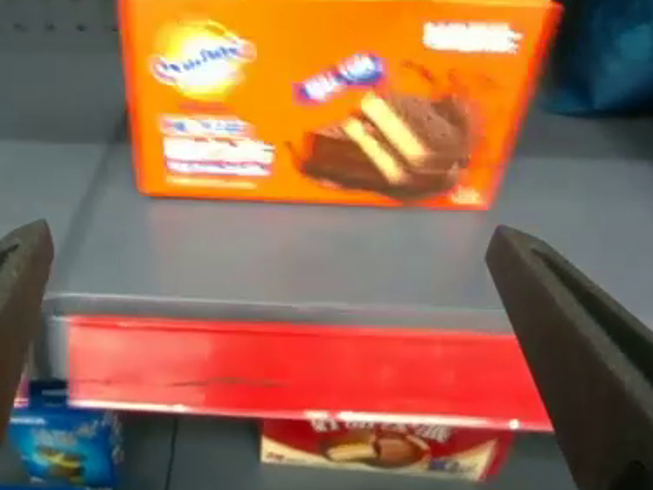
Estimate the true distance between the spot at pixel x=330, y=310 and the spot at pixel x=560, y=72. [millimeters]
roughly 281 mm
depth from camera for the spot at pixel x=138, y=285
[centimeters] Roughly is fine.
roughly 23 cm
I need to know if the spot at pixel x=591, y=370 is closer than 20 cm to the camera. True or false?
true
